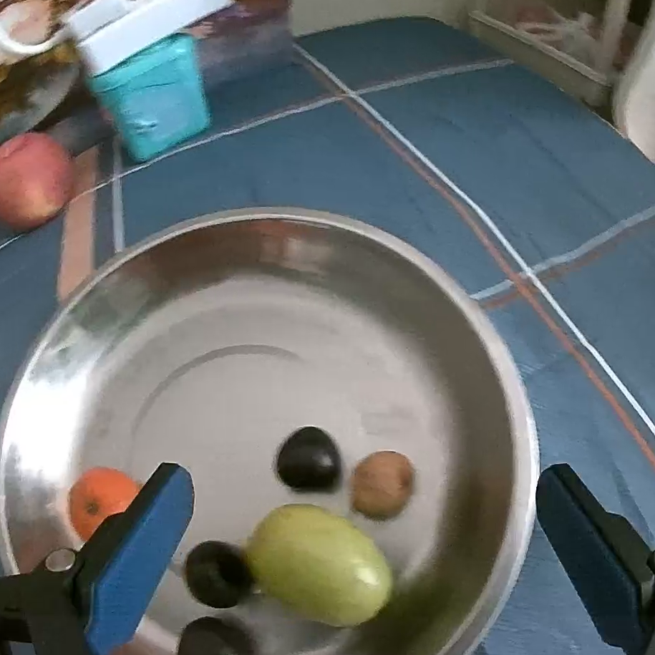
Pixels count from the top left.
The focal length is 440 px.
> Would taping a card over the right half of the image leave the teal box at x=153, y=94 mostly uncovered?
yes
> Which of the teal box at x=153, y=94 or the brown kiwi would be the wrong answer to 'which is bigger in real life?'
the brown kiwi
> Which one could be packed into the other's tight-fitting case, the teal box at x=153, y=94 or the brown kiwi?
the brown kiwi
> Suppose I mirror this picture across its horizontal axis. Would the steel bowl at x=436, y=313 then appear on the left or right?
right
